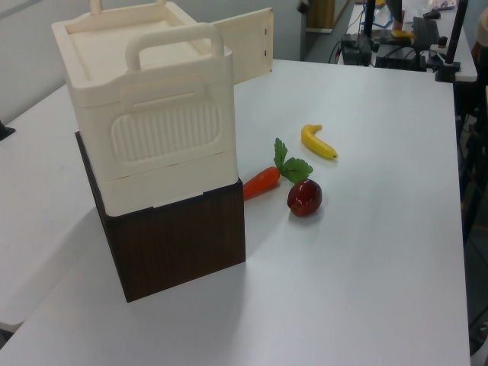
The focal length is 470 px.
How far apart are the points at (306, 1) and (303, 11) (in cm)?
2.2
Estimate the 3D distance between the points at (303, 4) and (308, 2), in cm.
1.1
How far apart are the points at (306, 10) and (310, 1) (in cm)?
2.3
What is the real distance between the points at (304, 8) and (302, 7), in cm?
0.7
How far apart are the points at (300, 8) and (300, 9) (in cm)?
0.3
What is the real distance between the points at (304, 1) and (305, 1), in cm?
0.2
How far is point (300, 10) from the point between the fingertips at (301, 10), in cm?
0.7
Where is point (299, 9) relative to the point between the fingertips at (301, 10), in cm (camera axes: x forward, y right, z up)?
-0.6, -0.6, 0.0
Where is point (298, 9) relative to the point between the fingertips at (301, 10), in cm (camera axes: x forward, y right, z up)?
-0.5, -0.8, 0.0
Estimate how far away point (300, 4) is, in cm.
104.8
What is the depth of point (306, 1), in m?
1.040
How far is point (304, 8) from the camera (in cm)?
105.3
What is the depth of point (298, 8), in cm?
105.9
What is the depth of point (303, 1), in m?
1.042
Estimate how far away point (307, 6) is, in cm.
105.1
